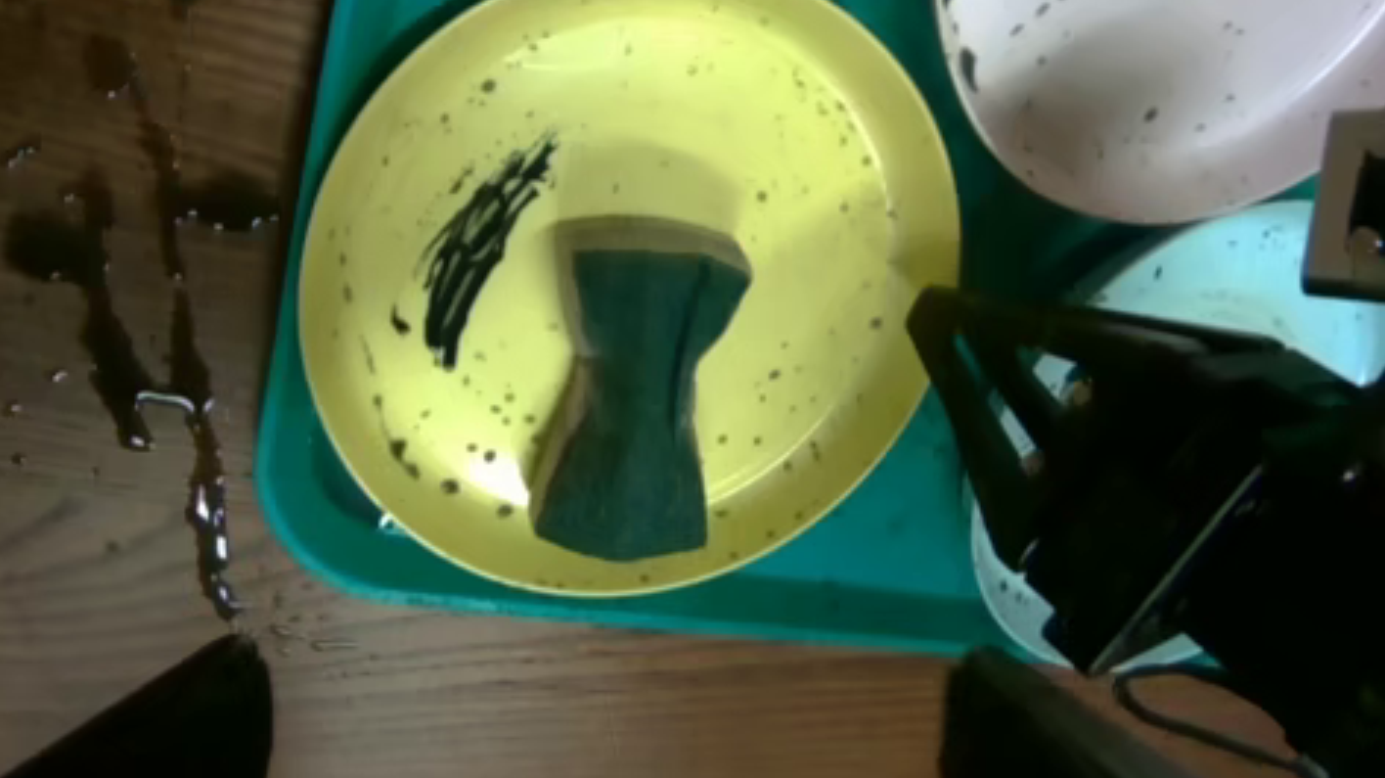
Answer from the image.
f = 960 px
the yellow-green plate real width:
0.185 meters
